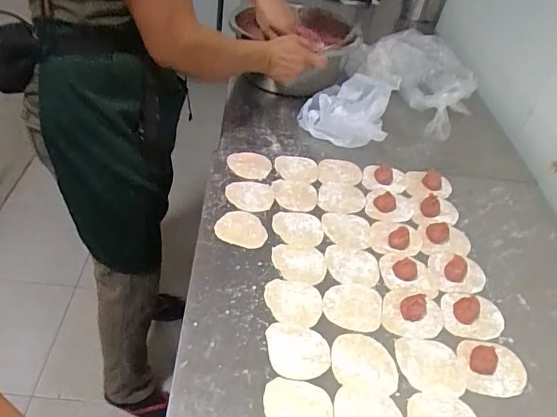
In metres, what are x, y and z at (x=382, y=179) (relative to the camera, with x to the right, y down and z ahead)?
(0.178, -0.050, 0.844)

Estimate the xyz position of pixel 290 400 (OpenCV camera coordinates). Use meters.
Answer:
(0.013, 0.214, 0.525)

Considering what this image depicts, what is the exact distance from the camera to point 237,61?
0.911m

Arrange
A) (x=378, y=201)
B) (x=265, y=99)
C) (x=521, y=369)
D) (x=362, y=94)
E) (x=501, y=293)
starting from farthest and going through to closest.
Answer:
1. (x=265, y=99)
2. (x=362, y=94)
3. (x=378, y=201)
4. (x=501, y=293)
5. (x=521, y=369)

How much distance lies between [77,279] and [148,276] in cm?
69.2

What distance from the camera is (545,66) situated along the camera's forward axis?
1094 mm

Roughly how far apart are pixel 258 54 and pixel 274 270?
439mm

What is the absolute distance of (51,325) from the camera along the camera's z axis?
1.529 metres

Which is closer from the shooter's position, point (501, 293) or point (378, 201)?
point (501, 293)

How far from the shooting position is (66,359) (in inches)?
57.85

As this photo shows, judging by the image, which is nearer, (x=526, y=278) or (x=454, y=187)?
(x=526, y=278)

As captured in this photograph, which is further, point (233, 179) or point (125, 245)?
point (125, 245)

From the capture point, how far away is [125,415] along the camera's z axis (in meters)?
1.241

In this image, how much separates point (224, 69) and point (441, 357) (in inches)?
25.48

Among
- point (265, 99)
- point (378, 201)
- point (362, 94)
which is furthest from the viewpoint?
point (265, 99)

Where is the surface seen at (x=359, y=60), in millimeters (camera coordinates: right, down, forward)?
(171, -315, 1052)

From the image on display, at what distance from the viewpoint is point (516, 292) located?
2.318 ft

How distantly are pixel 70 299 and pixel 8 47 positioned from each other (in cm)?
95.6

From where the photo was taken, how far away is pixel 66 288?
155.3cm

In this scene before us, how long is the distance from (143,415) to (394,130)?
37.84 inches

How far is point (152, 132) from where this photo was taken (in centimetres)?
91.4

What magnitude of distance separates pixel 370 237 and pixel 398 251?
46mm

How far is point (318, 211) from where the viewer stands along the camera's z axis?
30.43 inches
